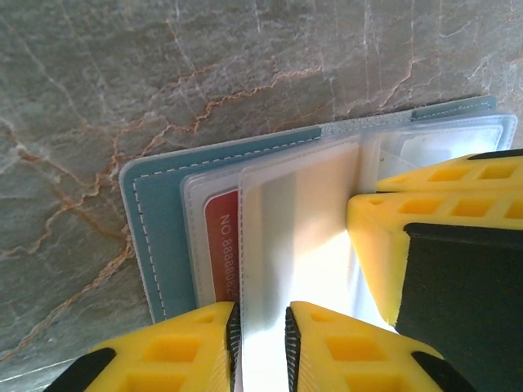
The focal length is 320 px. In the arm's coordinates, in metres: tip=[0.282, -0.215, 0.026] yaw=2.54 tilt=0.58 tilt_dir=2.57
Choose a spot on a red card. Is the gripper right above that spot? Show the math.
Red card: at (221, 245)
Where the gripper would land: (252, 305)
Error right in the image ~ -0.007 m
Error up in the image ~ 0.023 m
Image right, in the arm's axes = (cos(yaw), sin(yaw)) = (cos(2.54), sin(2.54)) = (-0.824, 0.566)
Image up, in the arm's axes = (-sin(yaw), cos(yaw)) = (-0.566, -0.824)
Move = error right * image right + error up * image up = -0.007 * (-0.824, 0.566) + 0.023 * (-0.566, -0.824) = (-0.007, -0.023) m
Goal = tip + move = (0.282, -0.215) + (-0.007, -0.023) = (0.275, -0.238) m
Distance to move = sqrt((-0.007)**2 + (-0.023)**2) = 0.024 m
Lined up (within 0.02 m)? 0.024 >= 0.02, so no
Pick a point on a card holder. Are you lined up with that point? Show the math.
Card holder: at (155, 221)
Where the gripper would land: (252, 305)
Error right in the image ~ -0.022 m
Error up in the image ~ 0.032 m
Image right, in the arm's axes = (cos(yaw), sin(yaw)) = (cos(2.54), sin(2.54)) = (-0.824, 0.566)
Image up, in the arm's axes = (-sin(yaw), cos(yaw)) = (-0.566, -0.824)
Move = error right * image right + error up * image up = -0.022 * (-0.824, 0.566) + 0.032 * (-0.566, -0.824) = (0.000, -0.039) m
Goal = tip + move = (0.282, -0.215) + (0.000, -0.039) = (0.282, -0.254) m
Distance to move = sqrt(0.000**2 + (-0.039)**2) = 0.039 m
Lined up (within 0.02 m)? 0.039 >= 0.02, so no
